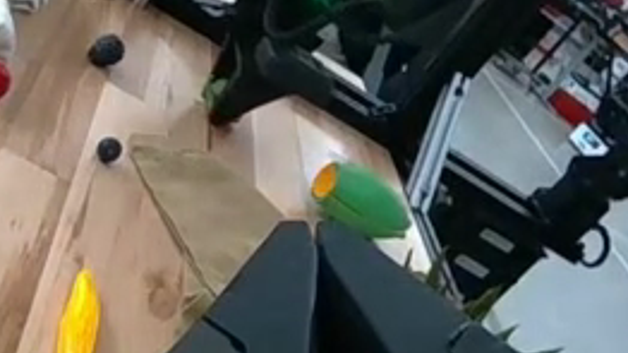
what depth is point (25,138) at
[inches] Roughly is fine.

~17in

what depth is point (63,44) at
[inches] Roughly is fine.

~22in

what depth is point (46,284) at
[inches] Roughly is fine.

~15in

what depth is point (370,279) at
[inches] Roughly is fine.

~3in

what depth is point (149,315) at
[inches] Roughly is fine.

~16in

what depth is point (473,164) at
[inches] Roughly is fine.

~37in

